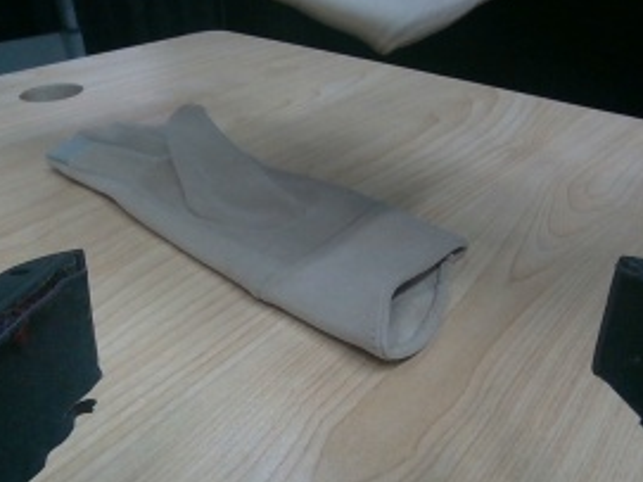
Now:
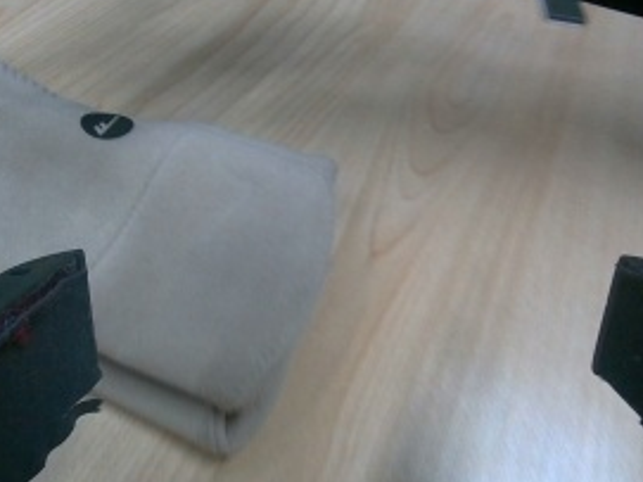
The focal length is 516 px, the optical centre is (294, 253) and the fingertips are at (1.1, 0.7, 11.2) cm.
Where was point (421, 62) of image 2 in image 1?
[564, 167]
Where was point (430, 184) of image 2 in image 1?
[565, 242]
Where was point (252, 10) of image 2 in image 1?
[424, 127]
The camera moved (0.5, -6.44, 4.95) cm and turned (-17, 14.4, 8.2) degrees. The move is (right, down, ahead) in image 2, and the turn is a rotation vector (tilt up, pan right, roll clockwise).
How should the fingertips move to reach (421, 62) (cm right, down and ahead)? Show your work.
In image 1: (564, 167)
Lens distortion: small
Corrected for the turn = (564, 167) rotated by (17, -14.4, -8.2) degrees = (408, -18)
Parallax in y = -18 - 62 = -80 px
Pixels from centre = -18 - 253 = -271 px
Depth = (focal length * move down - pixels from centre * move ahead) / parallax = (516 * (-6.44) - (-271) * 4.95) / (-80) = (-3323.04 - (-1341.45)) / (-80) = -1981.59 / (-80) = 24.8 cm
Right of the camera = (x - centre x) * depth / focal length = (421 - 294) * 24.8 / 516 = 6.1 cm
Down from the camera = (y - centre y) * depth / focal length = (62 - 253) * 24.8 / 516 = -9.2 cm
Offset = (right, down, depth) - fingertips = (6.1, -9.2, 24.8) - (1.1, 0.7, 11.2) = (5.0, -9.9, 13.6) cm
Between the fingers? no
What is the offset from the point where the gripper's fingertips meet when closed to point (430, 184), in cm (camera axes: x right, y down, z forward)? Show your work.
In image 1: (565, 242)
Lens distortion: small
Corrected for the turn = (565, 242) rotated by (17, -14.4, -8.2) degrees = (412, 62)
Parallax in y = 62 - 184 = -122 px
Pixels from centre = 62 - 253 = -191 px
Depth = (focal length * move down - pixels from centre * move ahead) / parallax = (516 * (-6.44) - (-191) * 4.95) / (-122) = (-3323.04 - (-945.45)) / (-122) = -2377.59 / (-122) = 19.5 cm
Right of the camera = (x - centre x) * depth / focal length = (430 - 294) * 19.5 / 516 = 5.1 cm
Down from the camera = (y - centre y) * depth / focal length = (184 - 253) * 19.5 / 516 = -2.6 cm
Offset = (right, down, depth) - fingertips = (5.1, -2.6, 19.5) - (1.1, 0.7, 11.2) = (4.0, -3.3, 8.3) cm
Between the fingers? no
